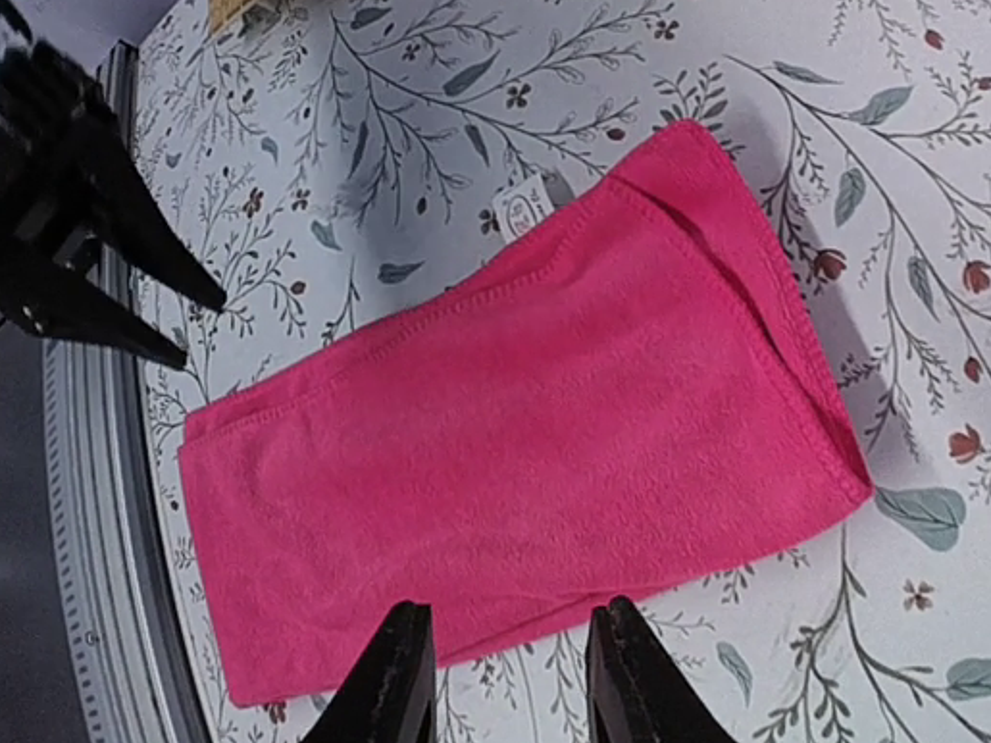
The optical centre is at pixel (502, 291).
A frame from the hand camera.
If the gripper had to move its fingertip point to the small white tag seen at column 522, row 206, what x, y, z displacement in mm along the camera axes (x right, y down, z forward) would that be?
Answer: 8, -88, 185
